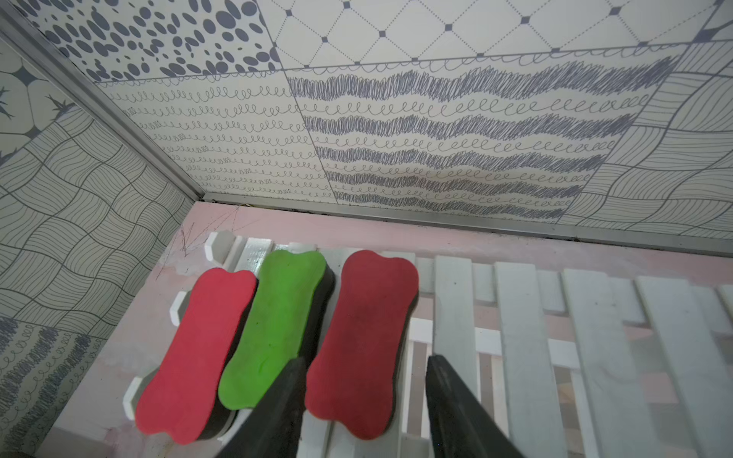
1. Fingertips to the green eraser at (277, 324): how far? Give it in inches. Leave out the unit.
1.9
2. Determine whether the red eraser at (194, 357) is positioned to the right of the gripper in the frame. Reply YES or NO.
NO.
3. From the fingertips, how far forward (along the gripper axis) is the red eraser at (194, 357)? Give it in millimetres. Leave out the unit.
18
